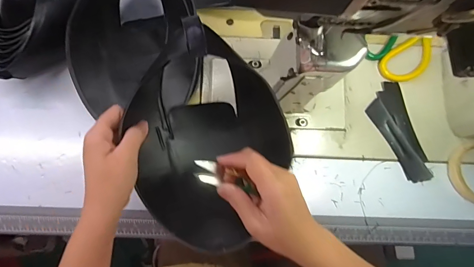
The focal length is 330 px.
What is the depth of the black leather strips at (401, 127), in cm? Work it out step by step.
Edge pixels: (384, 81), (423, 181)
Physical size ≈ 15.1 cm
Size in the image = √((423 − 384)² + (181 − 81)²) = 107 px
Distance from the camera = focal length × physical size ÷ size in the image = 330 × 15.1 ÷ 107 = 46.6 cm
